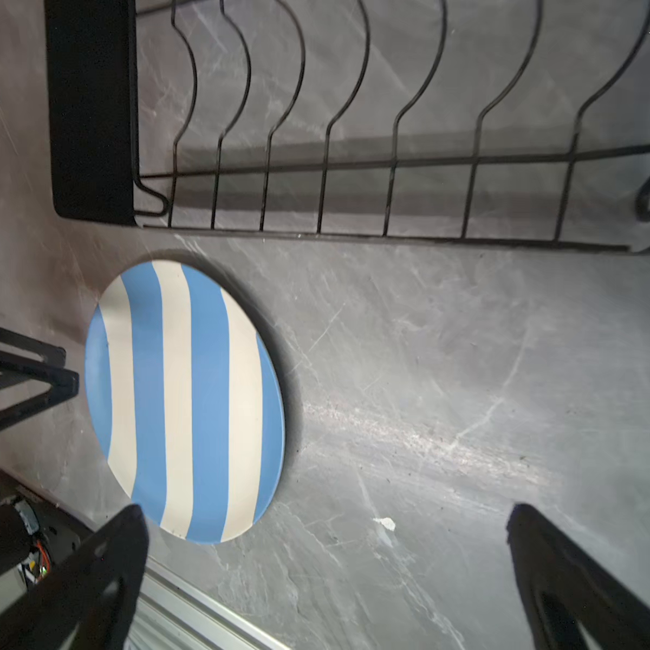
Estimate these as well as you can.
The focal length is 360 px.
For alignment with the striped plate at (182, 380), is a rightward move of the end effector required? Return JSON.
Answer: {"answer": false}
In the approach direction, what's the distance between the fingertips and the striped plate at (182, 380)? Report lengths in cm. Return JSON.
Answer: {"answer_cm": 17.1}
